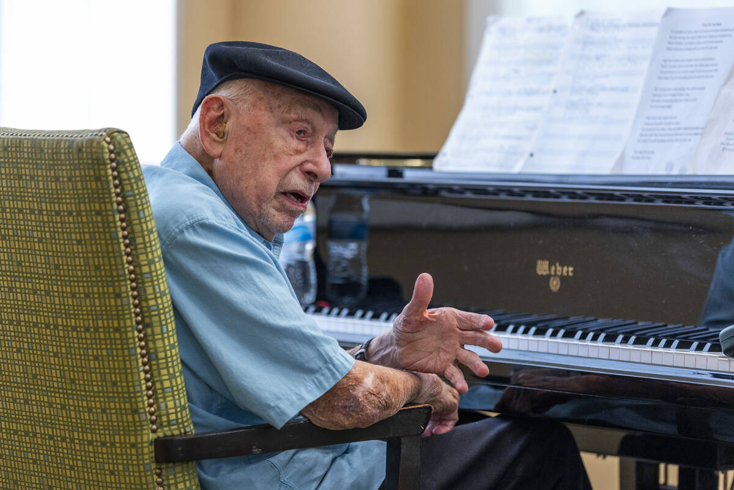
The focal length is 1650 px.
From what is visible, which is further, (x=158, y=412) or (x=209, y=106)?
(x=209, y=106)

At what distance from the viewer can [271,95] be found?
108 inches

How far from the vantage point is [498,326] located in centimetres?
378

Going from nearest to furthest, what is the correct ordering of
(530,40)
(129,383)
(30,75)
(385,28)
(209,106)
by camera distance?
1. (129,383)
2. (209,106)
3. (530,40)
4. (30,75)
5. (385,28)

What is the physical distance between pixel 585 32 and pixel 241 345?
2.63 metres

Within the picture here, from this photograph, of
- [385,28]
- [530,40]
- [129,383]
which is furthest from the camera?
[385,28]

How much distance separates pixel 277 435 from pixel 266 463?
0.22m

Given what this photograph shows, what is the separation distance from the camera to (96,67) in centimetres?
671

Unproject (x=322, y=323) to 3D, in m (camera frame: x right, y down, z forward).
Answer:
(-0.11, 0.20, 4.12)

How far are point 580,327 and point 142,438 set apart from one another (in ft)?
5.30

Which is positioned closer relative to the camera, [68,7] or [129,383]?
[129,383]

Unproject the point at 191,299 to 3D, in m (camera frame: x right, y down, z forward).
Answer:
(-0.26, 0.08, 2.40)

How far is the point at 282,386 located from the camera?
2.37 m

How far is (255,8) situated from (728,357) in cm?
557

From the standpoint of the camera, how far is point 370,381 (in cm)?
254

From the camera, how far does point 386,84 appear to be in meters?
8.48

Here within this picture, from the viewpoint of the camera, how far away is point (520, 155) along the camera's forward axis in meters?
4.58

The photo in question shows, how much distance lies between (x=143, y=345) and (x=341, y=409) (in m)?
0.36

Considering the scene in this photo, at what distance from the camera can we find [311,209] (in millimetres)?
6773

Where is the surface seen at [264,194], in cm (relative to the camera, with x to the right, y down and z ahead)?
(-17, -9, 279)

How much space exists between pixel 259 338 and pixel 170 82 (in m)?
5.22

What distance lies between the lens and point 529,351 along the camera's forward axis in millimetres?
3510

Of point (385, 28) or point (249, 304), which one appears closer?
point (249, 304)
